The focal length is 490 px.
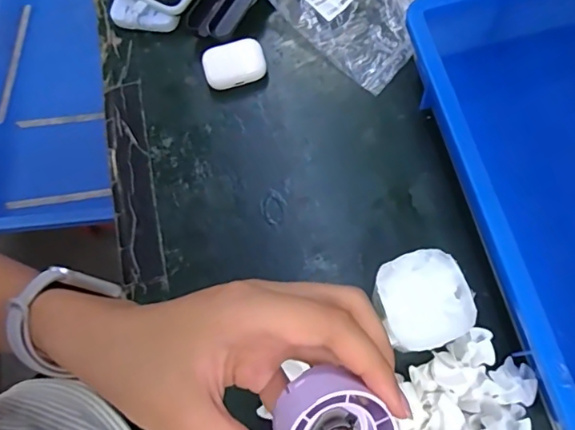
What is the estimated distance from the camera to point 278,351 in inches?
9.60

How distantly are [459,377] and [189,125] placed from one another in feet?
1.065

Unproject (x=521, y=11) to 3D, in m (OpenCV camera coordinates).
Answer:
(0.216, -0.187, 0.429)

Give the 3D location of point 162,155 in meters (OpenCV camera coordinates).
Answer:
(-0.116, -0.057, 0.476)

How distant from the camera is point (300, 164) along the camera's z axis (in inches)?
17.93

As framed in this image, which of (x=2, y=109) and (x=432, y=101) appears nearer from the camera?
(x=432, y=101)

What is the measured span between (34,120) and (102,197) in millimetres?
174

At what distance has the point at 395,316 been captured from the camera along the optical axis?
0.343 meters

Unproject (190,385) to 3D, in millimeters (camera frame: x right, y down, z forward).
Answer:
(-39, 71, 212)

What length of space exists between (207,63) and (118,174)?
0.446ft

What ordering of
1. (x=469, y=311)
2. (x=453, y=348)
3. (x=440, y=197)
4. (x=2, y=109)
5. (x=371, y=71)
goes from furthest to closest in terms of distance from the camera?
(x=2, y=109)
(x=371, y=71)
(x=440, y=197)
(x=453, y=348)
(x=469, y=311)

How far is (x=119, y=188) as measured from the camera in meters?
0.471

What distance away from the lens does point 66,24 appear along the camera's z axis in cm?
87.9

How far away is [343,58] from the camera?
0.482 meters

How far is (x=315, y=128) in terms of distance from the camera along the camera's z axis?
0.463 meters

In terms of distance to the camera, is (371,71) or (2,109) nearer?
(371,71)

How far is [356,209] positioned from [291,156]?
0.265 ft

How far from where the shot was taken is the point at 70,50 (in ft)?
2.812

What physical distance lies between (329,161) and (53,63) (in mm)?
619

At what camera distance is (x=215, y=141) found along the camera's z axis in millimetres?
475

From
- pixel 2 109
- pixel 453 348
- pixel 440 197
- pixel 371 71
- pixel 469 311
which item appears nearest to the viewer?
pixel 469 311

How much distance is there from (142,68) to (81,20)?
1.510 ft

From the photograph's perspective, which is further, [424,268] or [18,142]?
[18,142]
